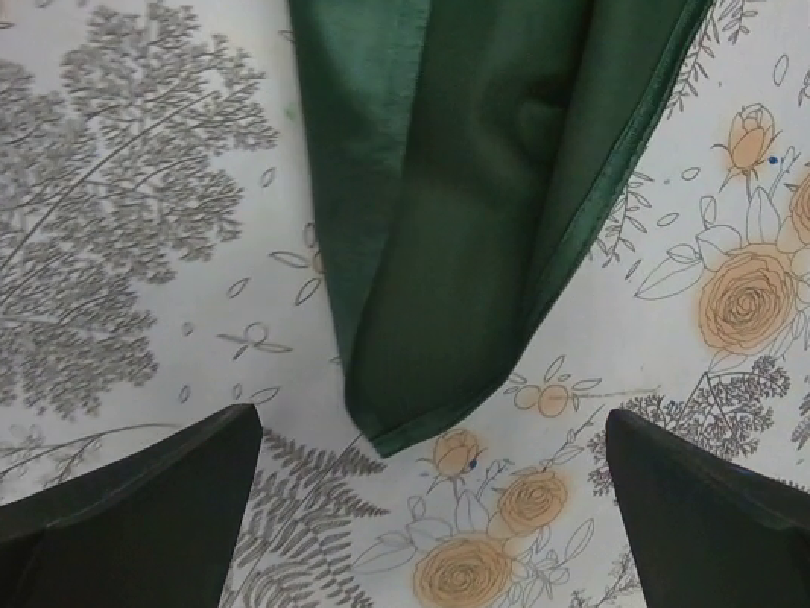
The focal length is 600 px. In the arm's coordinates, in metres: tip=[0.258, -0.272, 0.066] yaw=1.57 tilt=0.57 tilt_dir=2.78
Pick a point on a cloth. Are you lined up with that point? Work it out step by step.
Cloth: pixel (746, 300)
Going straight down, the gripper lands at: (404, 366)
Error right in the picture ≈ 0.123 m
Error up in the picture ≈ 0.012 m
Picture right, in the arm's axes = (cos(yaw), sin(yaw)) = (cos(1.57), sin(1.57)) = (0.001, 1.000)
Picture up, in the arm's axes = (-sin(yaw), cos(yaw)) = (-1.000, 0.001)
Move = error right * picture right + error up * picture up = 0.123 * (0.001, 1.000) + 0.012 * (-1.000, 0.001) = (-0.012, 0.123) m
Target = tip + move = (0.258, -0.272) + (-0.012, 0.123) = (0.246, -0.149) m
Distance to move = sqrt((-0.012)^2 + 0.123^2) = 0.124 m
Lined up (within 0.02 m)? 0.124 >= 0.02, so no
